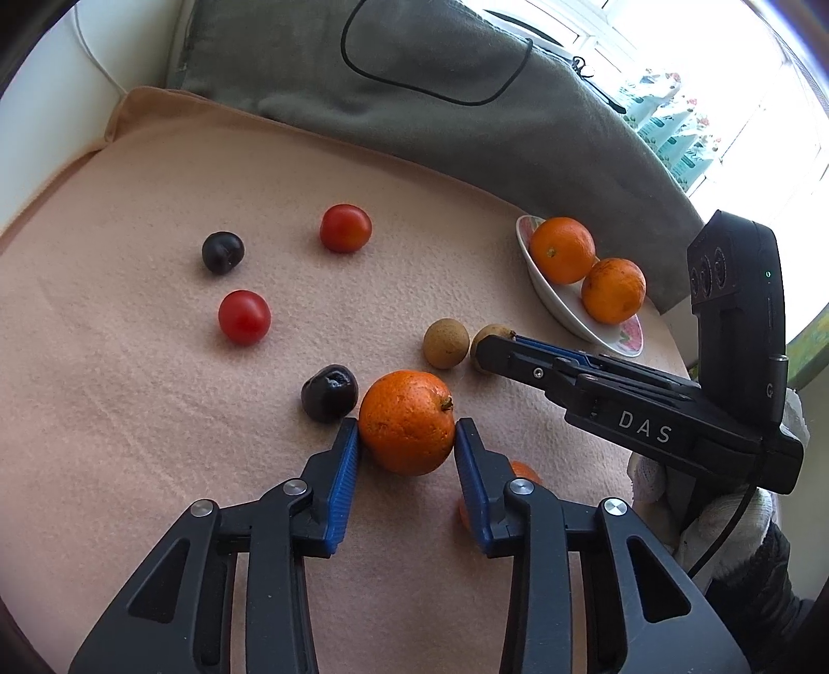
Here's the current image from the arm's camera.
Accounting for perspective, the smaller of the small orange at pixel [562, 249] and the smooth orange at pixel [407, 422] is the smooth orange.
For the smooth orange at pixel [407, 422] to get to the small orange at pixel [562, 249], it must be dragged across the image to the right.
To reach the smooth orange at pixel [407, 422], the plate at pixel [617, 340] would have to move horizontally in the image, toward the left.
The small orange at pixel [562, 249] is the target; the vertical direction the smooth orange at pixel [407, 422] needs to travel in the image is up.
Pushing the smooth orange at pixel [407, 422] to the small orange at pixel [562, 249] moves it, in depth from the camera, farther
